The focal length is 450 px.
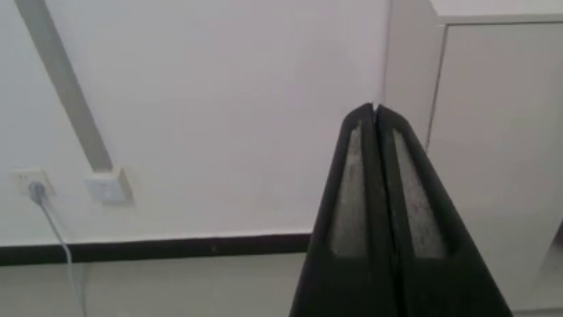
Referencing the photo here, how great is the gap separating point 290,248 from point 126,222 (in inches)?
15.30

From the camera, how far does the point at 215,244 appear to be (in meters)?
1.134

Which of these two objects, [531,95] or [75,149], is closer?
[531,95]

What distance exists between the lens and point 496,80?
1.579 feet

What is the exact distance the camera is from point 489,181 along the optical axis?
59.5cm

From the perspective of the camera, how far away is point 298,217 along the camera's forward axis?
1.081m

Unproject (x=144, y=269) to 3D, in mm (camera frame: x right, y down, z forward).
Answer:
(-329, 269, 1161)

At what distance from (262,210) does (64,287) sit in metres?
0.508

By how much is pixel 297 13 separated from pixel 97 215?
0.666 m

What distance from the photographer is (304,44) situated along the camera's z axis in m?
0.768

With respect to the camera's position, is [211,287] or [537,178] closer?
[537,178]

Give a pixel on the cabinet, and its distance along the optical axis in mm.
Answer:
[519, 161], 571 mm

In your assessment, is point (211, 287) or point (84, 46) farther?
point (211, 287)

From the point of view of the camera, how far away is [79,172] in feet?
3.244

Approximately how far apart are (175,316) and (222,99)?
0.527m

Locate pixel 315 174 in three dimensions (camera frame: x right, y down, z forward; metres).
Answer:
(0.075, 0.034, 0.982)

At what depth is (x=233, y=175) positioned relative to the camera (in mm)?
987

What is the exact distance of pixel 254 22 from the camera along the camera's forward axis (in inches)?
29.26
